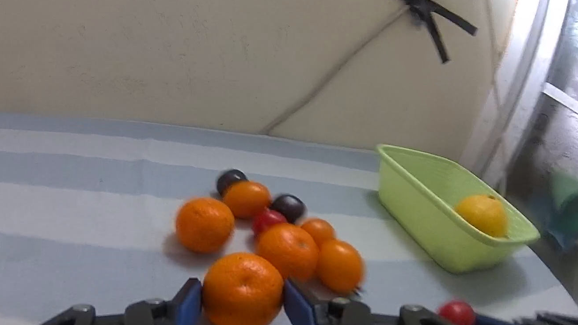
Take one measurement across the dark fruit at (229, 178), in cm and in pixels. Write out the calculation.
True size ≈ 2.4 cm
Endpoints: (216, 188), (242, 171)
Apparent size = √((242 − 216)² + (188 − 171)²) = 31 px
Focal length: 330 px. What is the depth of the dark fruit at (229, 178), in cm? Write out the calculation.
Depth = focal length × true size / apparent size = 330 × 2.4 / 31 = 25.5 cm
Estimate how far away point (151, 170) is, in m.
0.28
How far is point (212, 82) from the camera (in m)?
0.39
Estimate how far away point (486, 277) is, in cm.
25.8
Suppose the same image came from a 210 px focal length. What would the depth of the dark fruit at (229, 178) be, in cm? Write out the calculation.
Depth = focal length × true size / apparent size = 210 × 2.4 / 31 = 16.3 cm
